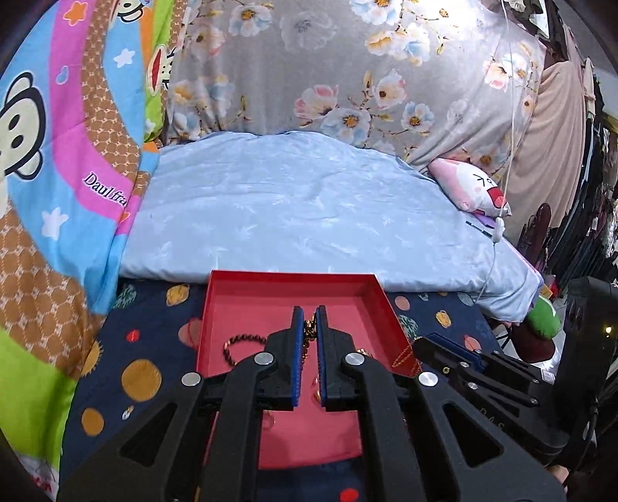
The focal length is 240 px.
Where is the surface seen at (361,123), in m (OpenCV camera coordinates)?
(0.231, -0.568, 0.933)

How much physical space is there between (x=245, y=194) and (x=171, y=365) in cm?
38.7

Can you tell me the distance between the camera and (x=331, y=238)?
0.439 metres

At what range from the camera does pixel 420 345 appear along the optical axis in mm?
161

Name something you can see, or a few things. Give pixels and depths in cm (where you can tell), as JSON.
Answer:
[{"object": "gold chain", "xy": [309, 328]}, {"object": "pink plush toy", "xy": [469, 189], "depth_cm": 81.4}]

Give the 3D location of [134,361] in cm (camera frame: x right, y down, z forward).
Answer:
(-21.1, 13.3, 20.7)

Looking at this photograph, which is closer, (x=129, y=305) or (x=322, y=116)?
(x=129, y=305)

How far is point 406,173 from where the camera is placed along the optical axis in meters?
1.007

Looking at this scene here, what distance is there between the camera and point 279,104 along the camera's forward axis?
0.850 metres

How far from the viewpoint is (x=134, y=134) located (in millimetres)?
415

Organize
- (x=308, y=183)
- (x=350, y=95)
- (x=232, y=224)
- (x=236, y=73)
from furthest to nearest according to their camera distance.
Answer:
(x=350, y=95), (x=236, y=73), (x=308, y=183), (x=232, y=224)

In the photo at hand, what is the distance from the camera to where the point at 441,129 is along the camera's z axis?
898mm

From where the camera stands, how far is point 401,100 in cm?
83.8

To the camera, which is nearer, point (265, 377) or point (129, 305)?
point (265, 377)

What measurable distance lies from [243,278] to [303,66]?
2.877ft

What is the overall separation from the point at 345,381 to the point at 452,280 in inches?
17.64

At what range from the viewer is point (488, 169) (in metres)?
0.969

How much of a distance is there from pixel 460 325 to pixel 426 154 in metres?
0.924
